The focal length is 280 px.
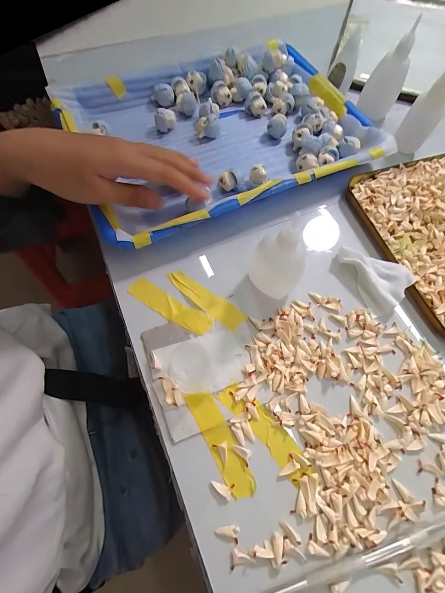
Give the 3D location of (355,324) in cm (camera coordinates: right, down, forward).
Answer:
(12.1, 2.5, 25.3)

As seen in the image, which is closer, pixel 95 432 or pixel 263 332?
pixel 263 332

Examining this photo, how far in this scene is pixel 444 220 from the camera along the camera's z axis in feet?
0.974

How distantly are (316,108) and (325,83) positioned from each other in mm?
50

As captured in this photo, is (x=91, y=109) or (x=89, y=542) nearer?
(x=89, y=542)

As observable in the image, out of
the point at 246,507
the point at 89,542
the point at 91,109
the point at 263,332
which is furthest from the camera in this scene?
the point at 91,109

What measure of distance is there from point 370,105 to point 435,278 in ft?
0.830

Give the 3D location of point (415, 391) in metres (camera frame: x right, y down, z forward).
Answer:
(0.159, 0.078, 0.228)

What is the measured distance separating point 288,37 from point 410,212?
513mm

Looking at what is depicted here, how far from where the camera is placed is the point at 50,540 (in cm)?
23.6

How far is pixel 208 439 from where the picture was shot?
21.2cm

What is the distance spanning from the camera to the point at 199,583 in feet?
2.529

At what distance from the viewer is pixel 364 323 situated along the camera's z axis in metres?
0.250

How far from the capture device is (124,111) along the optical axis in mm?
360

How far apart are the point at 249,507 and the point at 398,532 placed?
4.07 inches

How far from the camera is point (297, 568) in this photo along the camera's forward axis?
0.184 m

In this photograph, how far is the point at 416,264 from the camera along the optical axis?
0.890ft

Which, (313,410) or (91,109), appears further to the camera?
(91,109)

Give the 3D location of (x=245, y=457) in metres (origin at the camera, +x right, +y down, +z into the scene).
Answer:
(0.017, 0.119, 0.205)

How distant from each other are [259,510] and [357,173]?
0.335 metres

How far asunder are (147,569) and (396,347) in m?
0.985

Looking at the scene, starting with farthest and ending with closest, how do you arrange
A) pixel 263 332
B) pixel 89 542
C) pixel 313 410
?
pixel 89 542 → pixel 263 332 → pixel 313 410

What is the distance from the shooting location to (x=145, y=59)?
455mm
